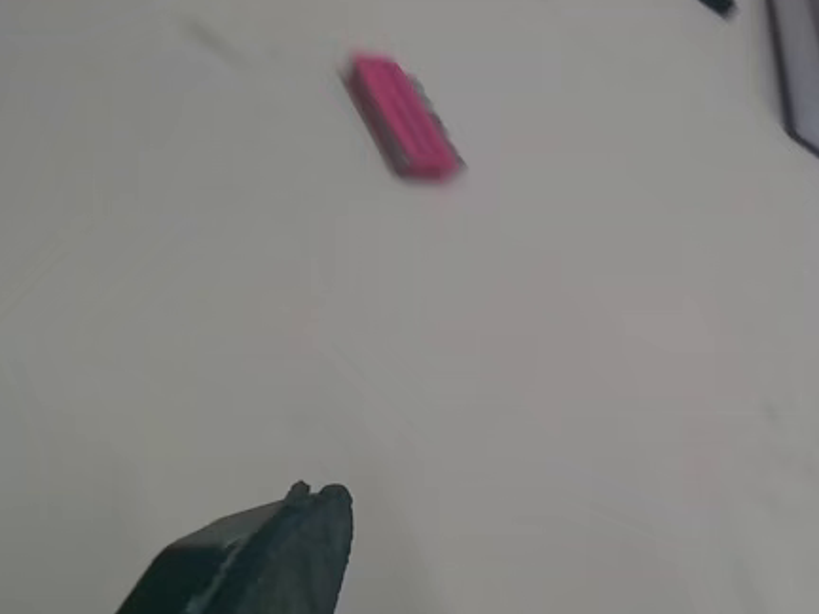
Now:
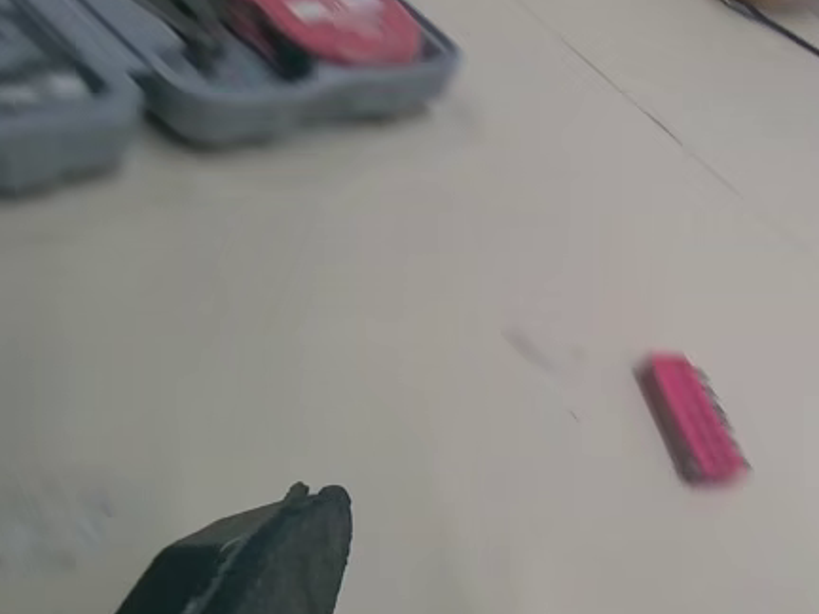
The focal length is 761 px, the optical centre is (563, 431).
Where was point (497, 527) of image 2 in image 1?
[171, 192]
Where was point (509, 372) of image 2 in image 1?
[184, 55]
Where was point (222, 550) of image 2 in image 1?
on the gripper
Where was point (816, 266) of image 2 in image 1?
[553, 11]
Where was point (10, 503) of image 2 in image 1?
out of view
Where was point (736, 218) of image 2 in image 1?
out of view
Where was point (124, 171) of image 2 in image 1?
out of view
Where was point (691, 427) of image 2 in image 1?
[400, 121]
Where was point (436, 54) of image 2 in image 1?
out of view
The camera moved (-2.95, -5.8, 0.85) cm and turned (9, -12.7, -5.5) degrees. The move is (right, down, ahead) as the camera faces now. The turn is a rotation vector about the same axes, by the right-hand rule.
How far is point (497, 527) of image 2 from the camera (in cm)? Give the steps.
Same point in image 1: (171, 192)
Lens distortion: small
Without the rotation = (171, 192) rotated by (-9, 12.7, 5.5) degrees = (391, 307)
Parallax in y = 307 − 527 = -220 px
Pixels from centre = 307 − 431 = -124 px
Depth = (focal length × move down − pixels from centre × move ahead) / parallax = (761 × (-5.8) − (-124) × 0.85) / (-220) = (-4413.8 − (-105.4)) / (-220) = -4308.4 / (-220) = 19.6 cm
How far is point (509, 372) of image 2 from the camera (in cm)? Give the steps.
Same point in image 1: (184, 55)
Lens distortion: small
Without the rotation = (184, 55) rotated by (-9, 12.7, 5.5) degrees = (419, 193)
Parallax in y = 193 − 372 = -179 px
Pixels from centre = 193 − 431 = -238 px
Depth = (focal length × move down − pixels from centre × move ahead) / parallax = (761 × (-5.8) − (-238) × 0.85) / (-179) = (-4413.8 − (-202.3)) / (-179) = -4211.5 / (-179) = 23.5 cm
